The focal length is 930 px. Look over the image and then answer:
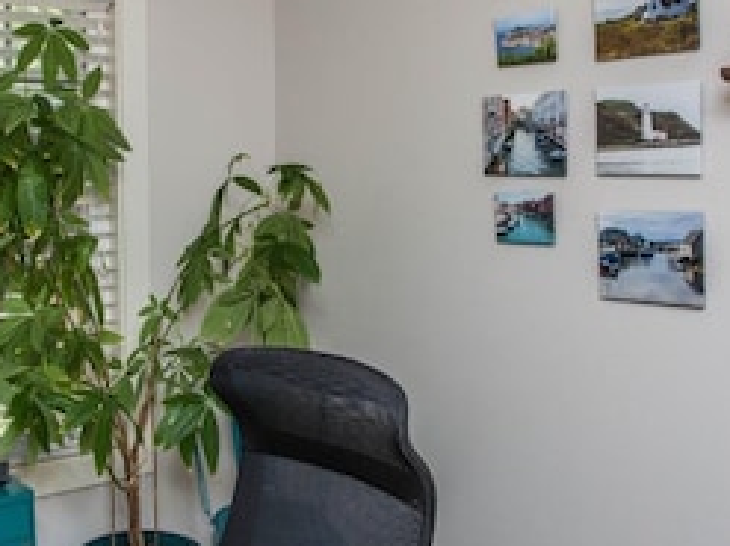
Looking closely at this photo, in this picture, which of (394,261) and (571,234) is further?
(394,261)

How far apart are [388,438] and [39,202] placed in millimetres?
1440

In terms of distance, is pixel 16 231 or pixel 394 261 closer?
pixel 16 231

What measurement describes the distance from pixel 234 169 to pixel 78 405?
1.16m

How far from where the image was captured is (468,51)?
279 cm

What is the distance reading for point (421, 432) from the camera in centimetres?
304

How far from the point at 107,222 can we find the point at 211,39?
78 cm

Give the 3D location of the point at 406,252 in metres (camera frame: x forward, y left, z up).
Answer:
(3.05, -0.12, 0.07)

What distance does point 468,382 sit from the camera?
2.88 m

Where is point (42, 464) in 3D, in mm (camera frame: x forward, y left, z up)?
(3051, 1087, -641)

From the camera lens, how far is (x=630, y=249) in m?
2.45

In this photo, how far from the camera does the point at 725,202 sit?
226 cm

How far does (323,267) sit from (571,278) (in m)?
1.04

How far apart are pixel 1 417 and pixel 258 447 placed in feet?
4.80

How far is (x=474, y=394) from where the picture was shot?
2.86m

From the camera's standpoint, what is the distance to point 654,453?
2.46 metres

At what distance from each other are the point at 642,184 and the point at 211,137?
1.58 metres

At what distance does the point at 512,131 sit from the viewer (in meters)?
2.69

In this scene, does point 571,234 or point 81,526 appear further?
point 81,526

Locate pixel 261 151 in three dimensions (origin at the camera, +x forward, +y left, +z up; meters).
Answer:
(3.51, 0.41, 0.47)

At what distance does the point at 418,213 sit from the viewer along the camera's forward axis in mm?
2996
